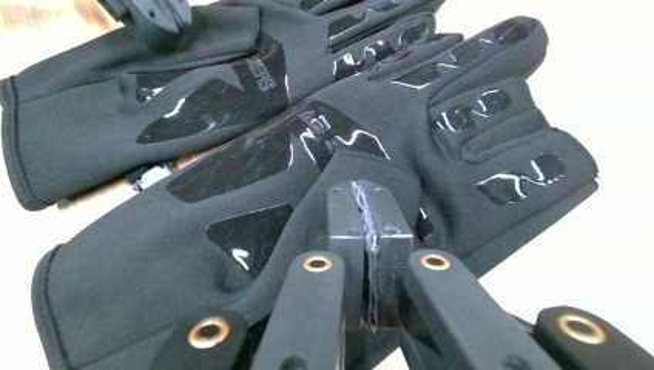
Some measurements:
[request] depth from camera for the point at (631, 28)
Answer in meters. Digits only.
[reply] 0.163
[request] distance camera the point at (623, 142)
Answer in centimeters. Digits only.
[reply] 13.3
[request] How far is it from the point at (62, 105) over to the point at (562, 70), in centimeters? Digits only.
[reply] 22.5
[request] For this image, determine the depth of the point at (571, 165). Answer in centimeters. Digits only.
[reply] 12.6
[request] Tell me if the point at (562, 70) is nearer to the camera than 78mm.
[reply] nope
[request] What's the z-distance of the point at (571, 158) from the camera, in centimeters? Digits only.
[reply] 12.8
